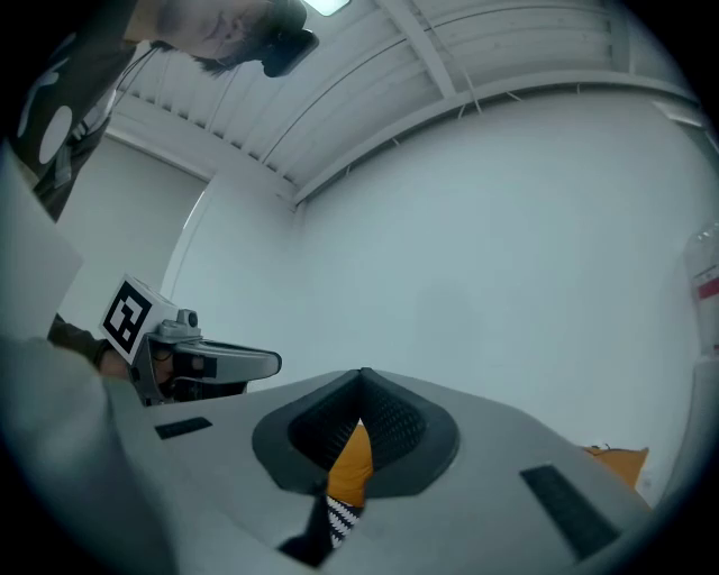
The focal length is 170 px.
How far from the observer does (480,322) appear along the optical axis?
0.598m

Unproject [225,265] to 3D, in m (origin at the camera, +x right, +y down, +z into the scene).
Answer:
(-1.163, -0.169, 1.216)

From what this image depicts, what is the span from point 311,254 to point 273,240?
521 mm

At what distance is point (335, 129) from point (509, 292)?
177.2cm

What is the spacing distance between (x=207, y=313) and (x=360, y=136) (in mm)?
2003

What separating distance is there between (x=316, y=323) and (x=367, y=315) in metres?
0.432

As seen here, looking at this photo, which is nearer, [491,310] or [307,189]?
[491,310]

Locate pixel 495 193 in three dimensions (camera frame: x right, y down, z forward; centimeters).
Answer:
(67.5, -46.1, 66.0)

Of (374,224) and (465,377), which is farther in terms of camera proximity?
(374,224)

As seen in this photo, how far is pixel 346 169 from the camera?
148.6cm

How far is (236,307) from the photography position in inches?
49.21

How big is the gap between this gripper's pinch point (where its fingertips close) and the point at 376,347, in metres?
0.794

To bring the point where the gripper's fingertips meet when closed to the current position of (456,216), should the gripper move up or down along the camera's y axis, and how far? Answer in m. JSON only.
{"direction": "up", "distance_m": 0.411}

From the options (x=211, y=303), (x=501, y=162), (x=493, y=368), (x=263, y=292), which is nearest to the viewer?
(x=493, y=368)

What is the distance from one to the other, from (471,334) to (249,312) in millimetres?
1605

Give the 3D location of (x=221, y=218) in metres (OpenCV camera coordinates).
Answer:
(-1.249, -0.599, 1.208)

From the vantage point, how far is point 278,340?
1.446m

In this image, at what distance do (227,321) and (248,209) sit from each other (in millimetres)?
1073

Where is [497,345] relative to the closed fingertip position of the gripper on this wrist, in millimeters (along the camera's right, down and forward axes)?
(528, 178, 425)

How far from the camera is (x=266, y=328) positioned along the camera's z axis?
1.416m

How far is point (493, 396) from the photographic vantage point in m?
0.475

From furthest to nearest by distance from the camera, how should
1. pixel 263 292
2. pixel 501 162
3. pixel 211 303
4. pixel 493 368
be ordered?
pixel 263 292 → pixel 211 303 → pixel 501 162 → pixel 493 368

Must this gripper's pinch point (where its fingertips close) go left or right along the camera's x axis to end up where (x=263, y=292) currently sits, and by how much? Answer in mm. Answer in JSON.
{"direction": "left", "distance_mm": 908}

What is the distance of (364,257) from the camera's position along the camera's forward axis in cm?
106.9

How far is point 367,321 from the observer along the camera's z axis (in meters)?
0.927

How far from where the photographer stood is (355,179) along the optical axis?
1411 millimetres

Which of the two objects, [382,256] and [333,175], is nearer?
[382,256]
